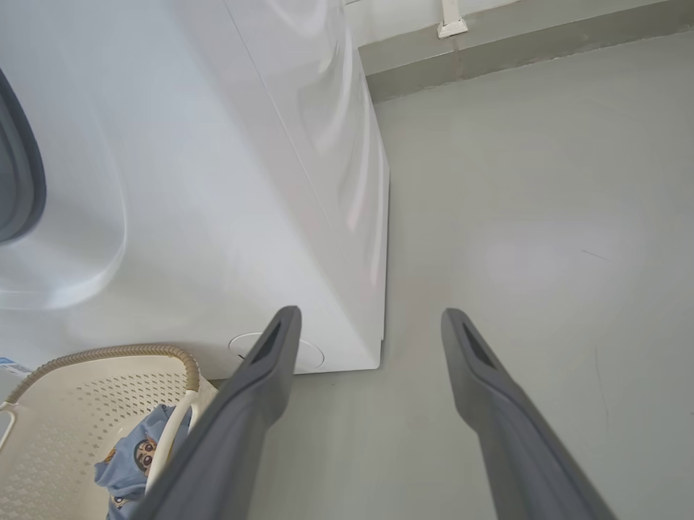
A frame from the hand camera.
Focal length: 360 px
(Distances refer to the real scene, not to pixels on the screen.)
Query: How far does the point at (155, 72) sit from the point at (692, 162)?
Result: I get 65.6 centimeters.
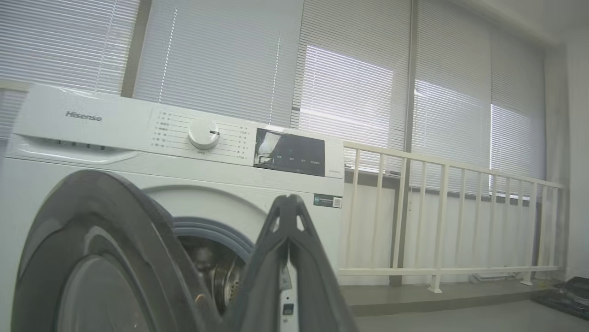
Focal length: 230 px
Query: How far does the point at (222, 139) sit from the point at (394, 93)?
Result: I get 134.6 centimeters.
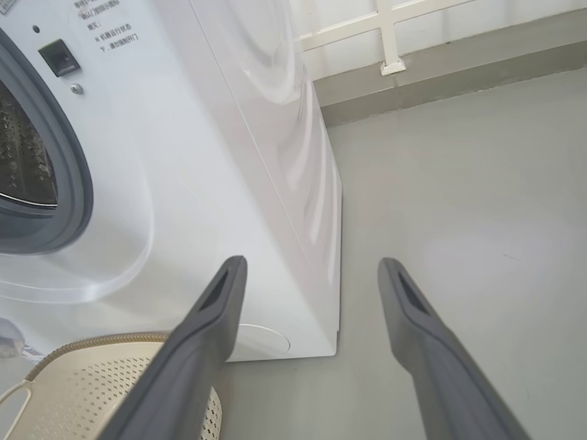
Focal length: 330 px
Query: How far does the point at (345, 180) sit from the point at (285, 361)?
Result: I get 43.1 centimeters.
